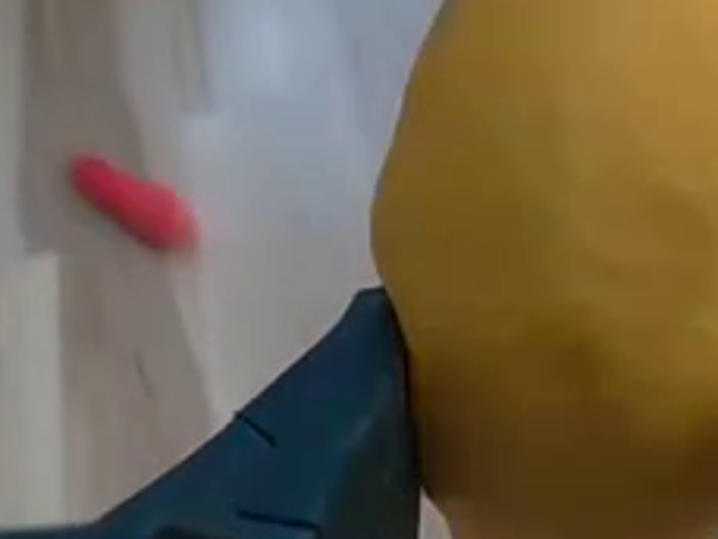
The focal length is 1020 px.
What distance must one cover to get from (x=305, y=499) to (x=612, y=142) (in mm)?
36

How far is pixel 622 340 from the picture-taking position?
0.083m

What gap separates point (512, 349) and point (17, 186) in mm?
318

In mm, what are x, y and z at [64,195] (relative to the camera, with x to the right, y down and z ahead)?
(-99, -27, 372)

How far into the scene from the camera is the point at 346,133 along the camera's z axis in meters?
0.378

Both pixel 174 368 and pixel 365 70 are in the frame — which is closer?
pixel 174 368

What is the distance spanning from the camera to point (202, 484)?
6.8 centimetres

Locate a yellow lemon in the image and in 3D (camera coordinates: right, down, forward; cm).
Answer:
(653, 208), at (2.4, -0.5, 8.0)

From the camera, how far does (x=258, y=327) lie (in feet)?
1.103

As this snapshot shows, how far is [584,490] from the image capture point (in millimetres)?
91

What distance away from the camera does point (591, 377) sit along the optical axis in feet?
0.278

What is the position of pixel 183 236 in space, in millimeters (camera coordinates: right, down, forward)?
(-56, -12, 352)

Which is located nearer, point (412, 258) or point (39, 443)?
point (412, 258)

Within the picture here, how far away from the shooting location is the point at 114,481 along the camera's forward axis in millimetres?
313

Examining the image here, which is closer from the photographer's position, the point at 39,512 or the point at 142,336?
the point at 39,512

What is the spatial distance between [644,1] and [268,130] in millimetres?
309

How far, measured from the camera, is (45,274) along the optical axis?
0.355 meters

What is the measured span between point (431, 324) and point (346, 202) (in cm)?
27.1
